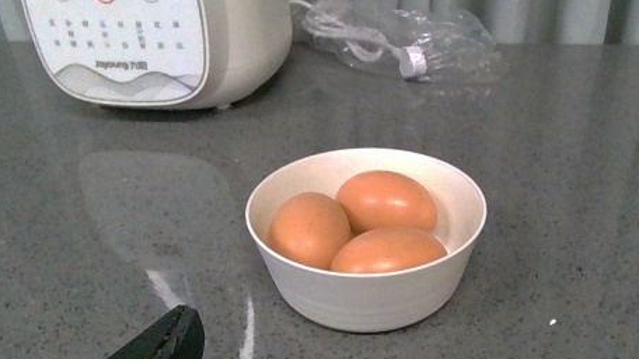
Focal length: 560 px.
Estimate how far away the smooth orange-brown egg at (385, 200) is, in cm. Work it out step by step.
Actual size ~ 5.1 cm
Endpoints: (339, 201), (433, 199)
Size in pixels = sqrt((433 - 339)**2 + (201 - 199)**2) = 94 px
Distance = focal length * actual size / size in pixels = 560 * 5.1 / 94 = 30.4 cm
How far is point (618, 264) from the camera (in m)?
0.31
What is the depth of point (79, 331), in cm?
27.0
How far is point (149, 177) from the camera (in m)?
0.41
